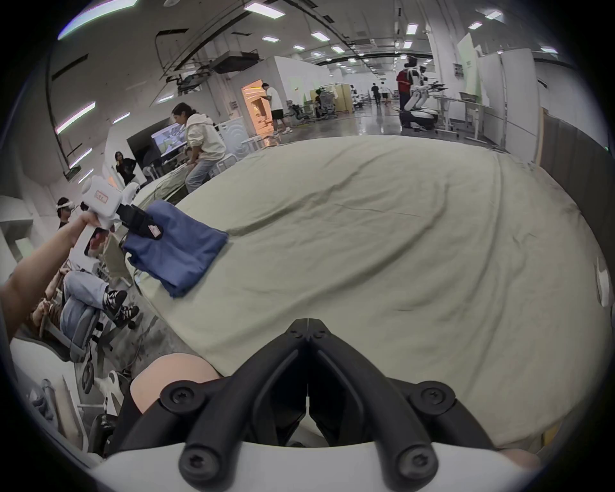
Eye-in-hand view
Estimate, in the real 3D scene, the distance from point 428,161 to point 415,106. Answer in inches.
145.2 inches
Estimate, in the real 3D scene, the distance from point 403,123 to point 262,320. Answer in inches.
163.3 inches
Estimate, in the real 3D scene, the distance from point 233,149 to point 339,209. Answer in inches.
104.8 inches
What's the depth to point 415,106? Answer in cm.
251.7 centimeters
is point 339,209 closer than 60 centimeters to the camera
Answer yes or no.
yes
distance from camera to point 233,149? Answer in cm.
233.7 centimeters
